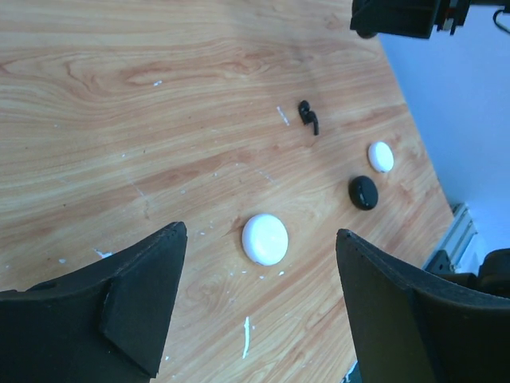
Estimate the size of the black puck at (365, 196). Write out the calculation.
Actual size ≈ 4.5 cm
Edge pixels: (356, 178), (371, 208)
Size in pixels = √((371 − 356)² + (208 − 178)²) = 34 px
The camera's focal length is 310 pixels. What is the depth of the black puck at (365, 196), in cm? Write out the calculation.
Distance from the camera = focal length × actual size / size in pixels = 310 × 4.5 / 34 = 41.0 cm
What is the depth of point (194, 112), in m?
0.300
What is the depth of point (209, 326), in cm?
25.7
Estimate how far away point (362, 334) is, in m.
0.107
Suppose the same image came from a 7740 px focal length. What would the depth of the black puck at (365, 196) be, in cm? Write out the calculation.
Distance from the camera = focal length × actual size / size in pixels = 7740 × 4.5 / 34 = 1024.4 cm
